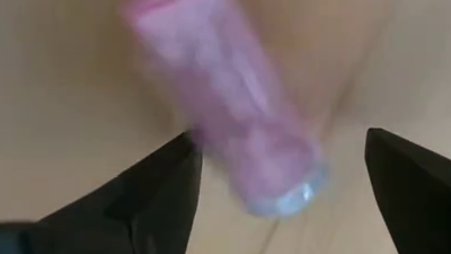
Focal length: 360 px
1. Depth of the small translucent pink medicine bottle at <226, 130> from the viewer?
9.7 centimeters
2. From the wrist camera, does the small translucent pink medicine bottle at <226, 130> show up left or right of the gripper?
left
